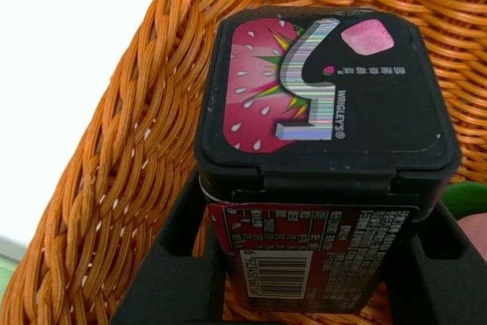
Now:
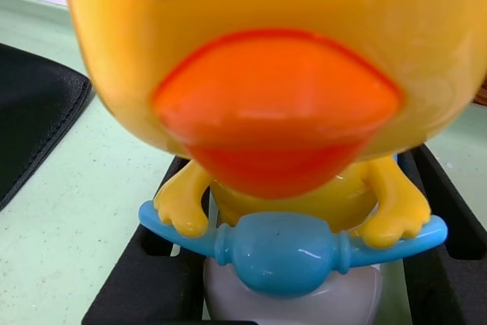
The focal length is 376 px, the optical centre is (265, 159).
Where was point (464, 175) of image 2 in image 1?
out of view
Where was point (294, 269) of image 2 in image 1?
out of view
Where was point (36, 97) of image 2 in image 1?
out of view
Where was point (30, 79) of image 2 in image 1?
out of view
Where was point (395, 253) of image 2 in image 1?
moved
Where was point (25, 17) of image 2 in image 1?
out of view
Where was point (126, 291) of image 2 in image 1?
on the gripper
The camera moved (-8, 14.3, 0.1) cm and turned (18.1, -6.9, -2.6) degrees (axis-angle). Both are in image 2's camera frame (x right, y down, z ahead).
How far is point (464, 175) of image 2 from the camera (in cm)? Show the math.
In image 1: out of view, so can't triangulate
Estimated depth ≈ 12.2 cm
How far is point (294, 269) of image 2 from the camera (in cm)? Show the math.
In image 1: out of view, so can't triangulate
Estimated depth ≈ 8.3 cm
